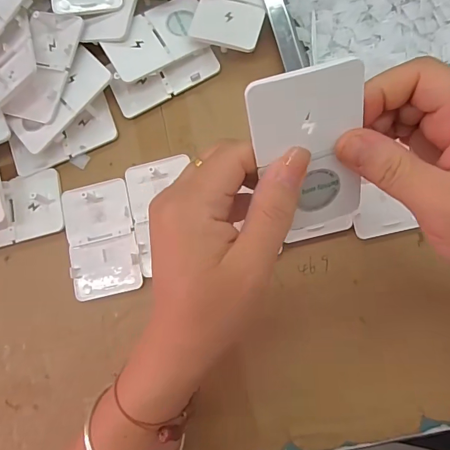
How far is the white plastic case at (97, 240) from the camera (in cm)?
30.8
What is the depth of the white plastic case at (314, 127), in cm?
19.1
